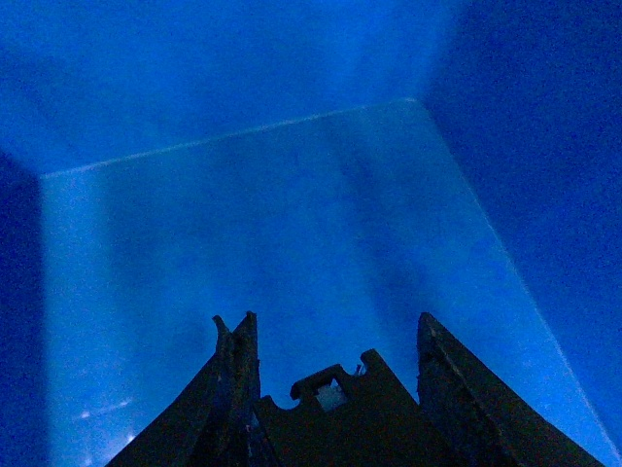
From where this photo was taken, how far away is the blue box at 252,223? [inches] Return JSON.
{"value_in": 10.1}
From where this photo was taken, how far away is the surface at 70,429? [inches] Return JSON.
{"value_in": 7.9}
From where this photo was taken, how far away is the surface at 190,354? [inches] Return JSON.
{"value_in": 8.6}
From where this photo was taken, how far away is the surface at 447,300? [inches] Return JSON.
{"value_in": 9.3}
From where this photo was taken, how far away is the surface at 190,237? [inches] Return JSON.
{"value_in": 9.9}
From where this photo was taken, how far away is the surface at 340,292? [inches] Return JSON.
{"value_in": 9.3}
